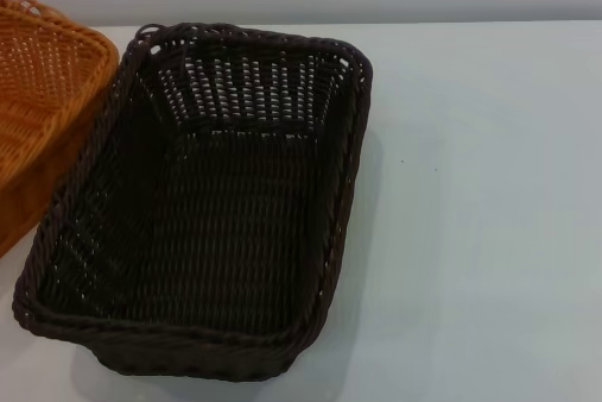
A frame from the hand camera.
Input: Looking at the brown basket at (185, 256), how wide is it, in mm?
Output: 208 mm
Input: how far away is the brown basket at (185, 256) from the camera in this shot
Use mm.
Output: 586 mm
